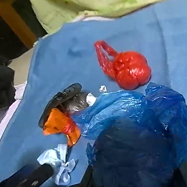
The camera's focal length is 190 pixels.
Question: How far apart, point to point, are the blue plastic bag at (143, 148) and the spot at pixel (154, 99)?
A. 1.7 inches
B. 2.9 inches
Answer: A

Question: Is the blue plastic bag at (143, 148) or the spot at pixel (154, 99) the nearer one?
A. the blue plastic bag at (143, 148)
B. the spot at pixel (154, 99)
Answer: A

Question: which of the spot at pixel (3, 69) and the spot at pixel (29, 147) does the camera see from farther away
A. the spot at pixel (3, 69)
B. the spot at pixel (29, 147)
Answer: A

